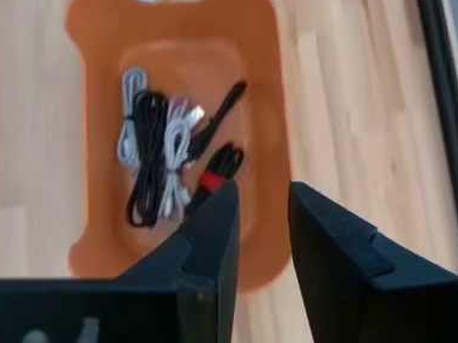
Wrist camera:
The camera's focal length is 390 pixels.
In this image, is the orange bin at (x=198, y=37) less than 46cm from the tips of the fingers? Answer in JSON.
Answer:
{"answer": true}
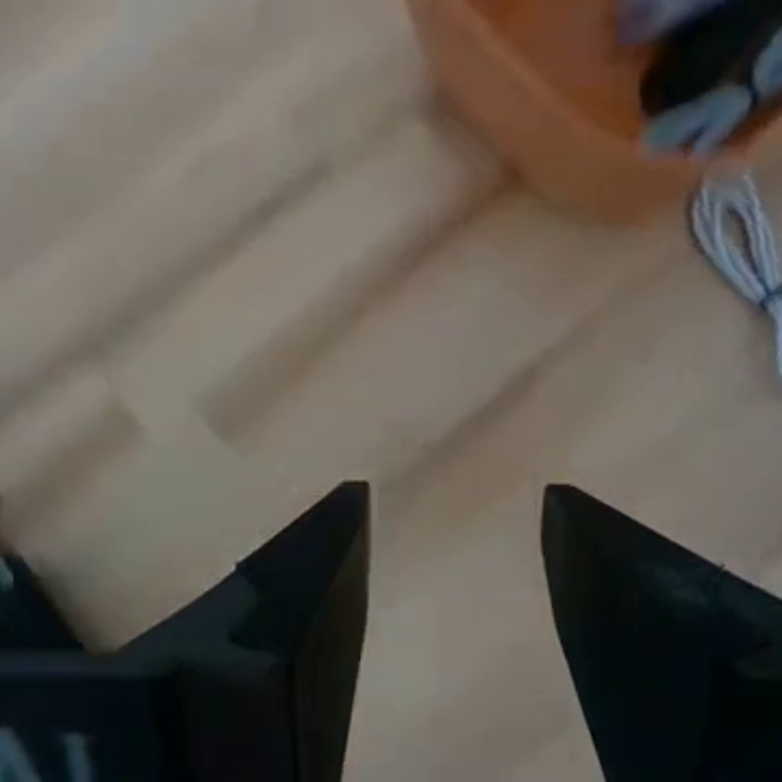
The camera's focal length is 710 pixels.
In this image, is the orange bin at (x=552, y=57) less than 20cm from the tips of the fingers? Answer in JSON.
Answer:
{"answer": false}
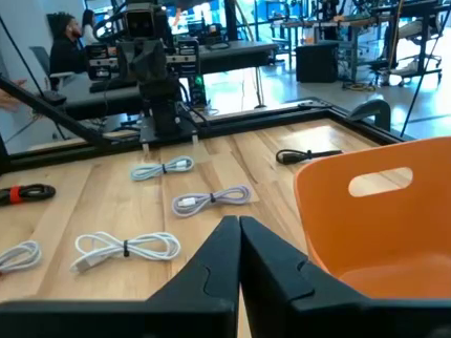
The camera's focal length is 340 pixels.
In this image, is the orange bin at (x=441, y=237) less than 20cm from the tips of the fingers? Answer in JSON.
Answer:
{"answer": false}
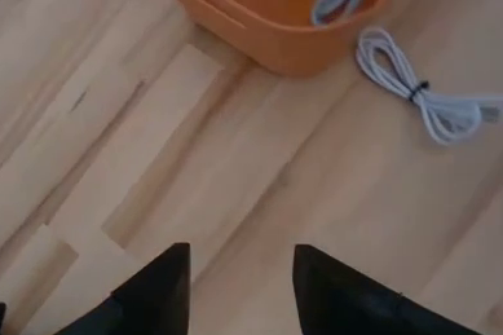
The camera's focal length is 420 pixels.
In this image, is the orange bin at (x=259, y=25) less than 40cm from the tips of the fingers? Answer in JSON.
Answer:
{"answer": true}
